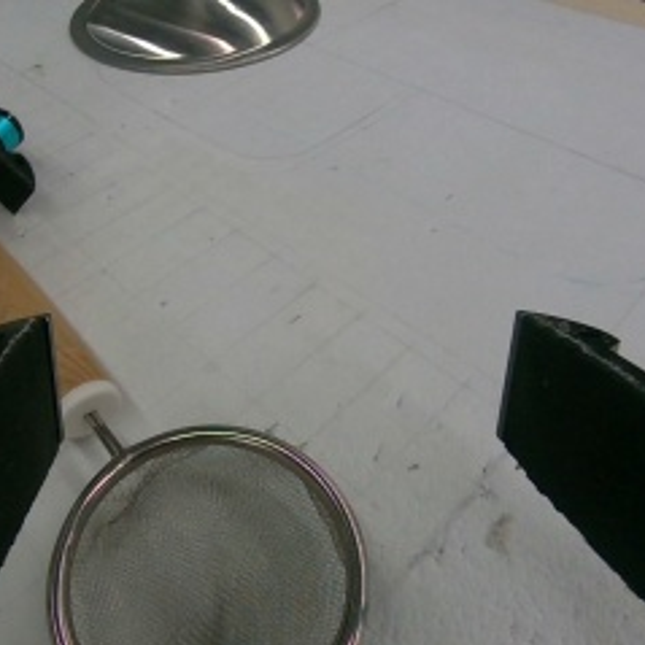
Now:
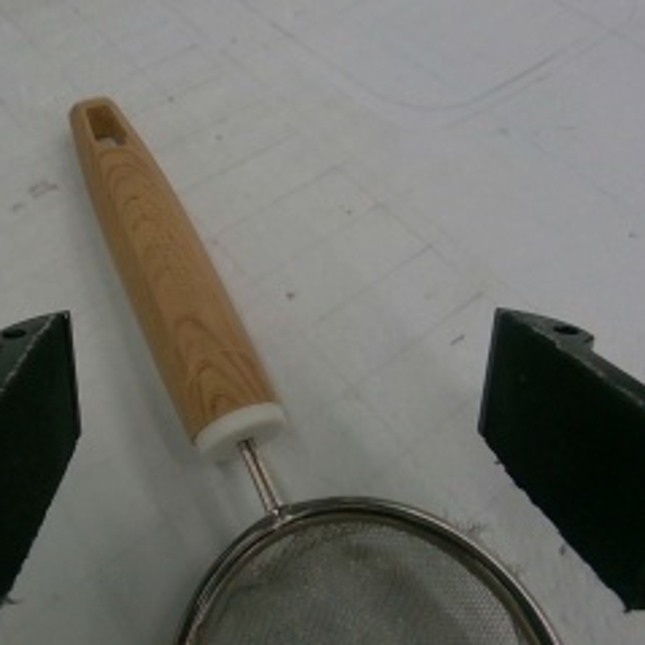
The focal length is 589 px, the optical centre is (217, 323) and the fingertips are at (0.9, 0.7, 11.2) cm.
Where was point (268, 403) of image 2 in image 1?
[100, 380]
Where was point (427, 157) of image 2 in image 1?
[274, 193]
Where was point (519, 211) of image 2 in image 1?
[345, 223]
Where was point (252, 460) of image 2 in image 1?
[100, 429]
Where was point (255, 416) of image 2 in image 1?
[88, 391]
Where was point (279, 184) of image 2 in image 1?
[156, 225]
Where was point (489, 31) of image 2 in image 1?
[324, 98]
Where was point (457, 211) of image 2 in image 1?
[296, 228]
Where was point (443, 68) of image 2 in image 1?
[288, 128]
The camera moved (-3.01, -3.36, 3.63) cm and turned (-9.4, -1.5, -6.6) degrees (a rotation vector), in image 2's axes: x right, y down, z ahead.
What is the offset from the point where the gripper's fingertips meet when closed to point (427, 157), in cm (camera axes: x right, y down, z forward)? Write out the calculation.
In image 1: (274, 193)
Lens distortion: small
Corrected for the turn = (274, 193) rotated by (9.4, 1.5, 6.6) degrees = (314, 95)
Shift in x = 314 - 427 = -113 px
Pixels from centre = 314 - 217 = 97 px
Depth = (focal length · move right - pixels from centre · move ahead) / shift = (589 · (-3.01) - 97 · 3.63) / (-113) = (-1772.89 - 352.11) / (-113) = -2125 / (-113) = 18.8 cm
Right of the camera = (x - centre x) · depth / focal length = (427 - 217) · 18.8 / 589 = 6.7 cm
Down from the camera = (y - centre y) · depth / focal length = (157 - 323) · 18.8 / 589 = -5.3 cm
From the fingertips = (right, down, depth) - fingertips = (6.7, -5.3, 18.8) - (0.9, 0.7, 11.2) = (5.8, -6.0, 7.6) cm
If I closed now, would that point be between the fingertips? no
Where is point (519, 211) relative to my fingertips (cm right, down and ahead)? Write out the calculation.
In image 1: (345, 223)
Lens distortion: small
Corrected for the turn = (345, 223) rotated by (9.4, 1.5, 6.6) degrees = (384, 136)
Shift in x = 384 - 519 = -135 px
Pixels from centre = 384 - 217 = 167 px
Depth = (focal length · move right - pixels from centre · move ahead) / shift = (589 · (-3.01) - 167 · 3.63) / (-135) = (-1772.89 - 606.21) / (-135) = -2379.1 / (-135) = 17.6 cm
Right of the camera = (x - centre x) · depth / focal length = (519 - 217) · 17.6 / 589 = 9.0 cm
Down from the camera = (y - centre y) · depth / focal length = (211 - 323) · 17.6 / 589 = -3.3 cm
From the fingertips = (right, down, depth) - fingertips = (9.0, -3.3, 17.6) - (0.9, 0.7, 11.2) = (8.1, -4.0, 6.4) cm
If I closed now, would that point be between the fingertips? no
